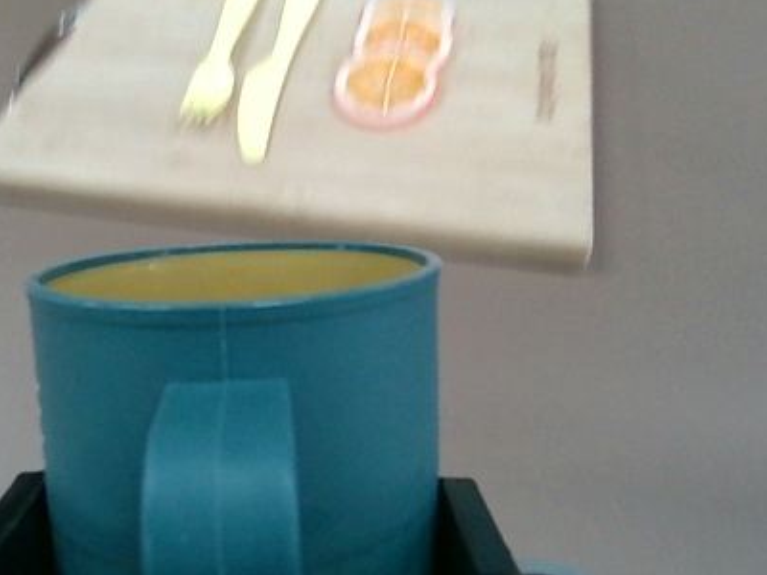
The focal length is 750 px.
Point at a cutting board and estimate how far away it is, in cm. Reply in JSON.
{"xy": [486, 181], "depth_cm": 36.4}
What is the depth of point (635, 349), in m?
0.31
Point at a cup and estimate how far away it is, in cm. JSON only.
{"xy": [238, 393], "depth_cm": 10.4}
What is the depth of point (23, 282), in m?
0.37
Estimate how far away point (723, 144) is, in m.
0.39
